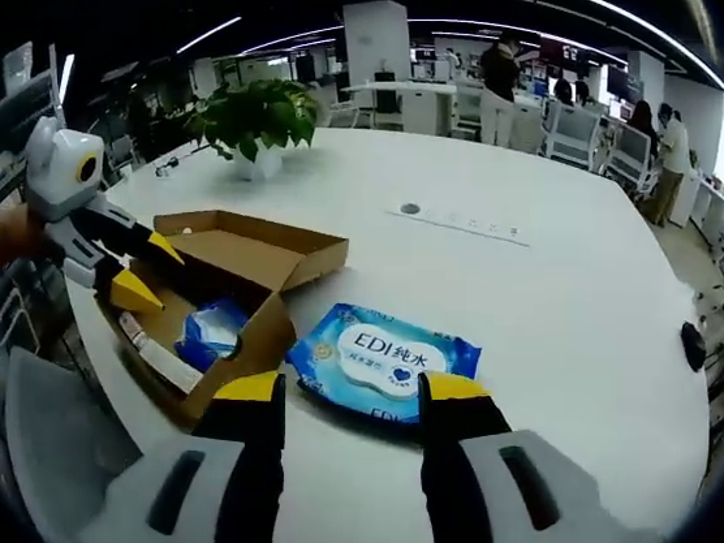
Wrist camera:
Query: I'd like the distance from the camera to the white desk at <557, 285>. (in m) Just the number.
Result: 0.355
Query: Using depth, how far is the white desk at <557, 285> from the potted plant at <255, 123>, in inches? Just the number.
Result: 28.5
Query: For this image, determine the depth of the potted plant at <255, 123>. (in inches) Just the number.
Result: 22.4
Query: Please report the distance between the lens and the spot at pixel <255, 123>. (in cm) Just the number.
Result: 56.9
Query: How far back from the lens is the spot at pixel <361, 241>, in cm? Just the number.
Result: 46.6
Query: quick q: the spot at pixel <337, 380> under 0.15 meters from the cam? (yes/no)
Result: No
